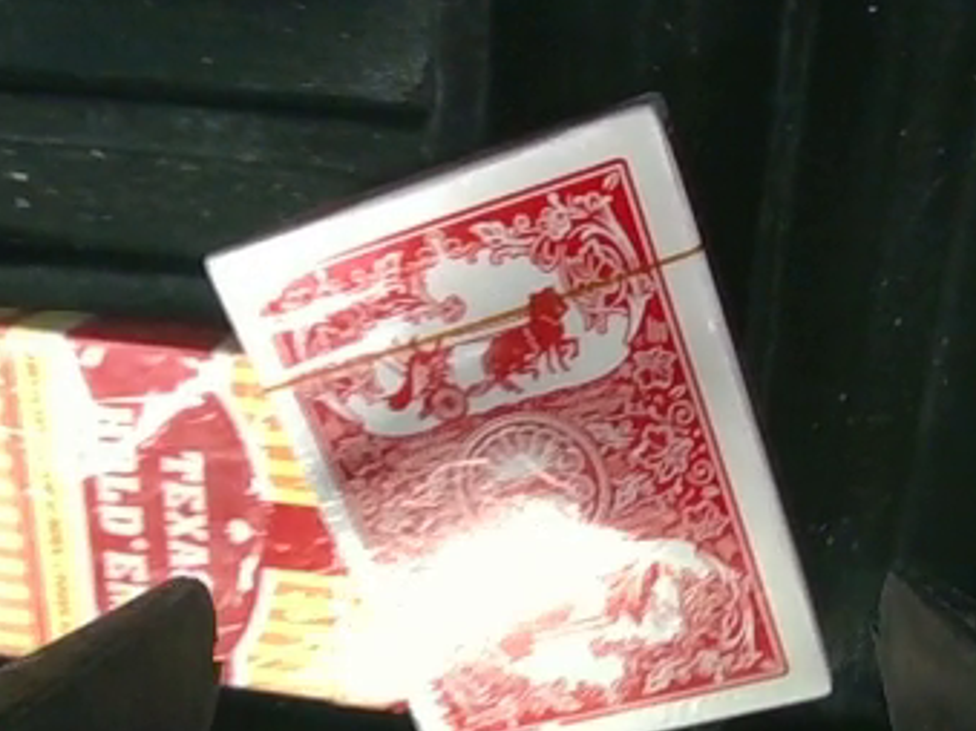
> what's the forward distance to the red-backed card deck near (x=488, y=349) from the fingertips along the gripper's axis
0.03 m
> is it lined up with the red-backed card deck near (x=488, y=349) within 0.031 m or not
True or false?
True
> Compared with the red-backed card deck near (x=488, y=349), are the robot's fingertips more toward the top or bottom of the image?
Bottom
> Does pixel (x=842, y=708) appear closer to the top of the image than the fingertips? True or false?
False
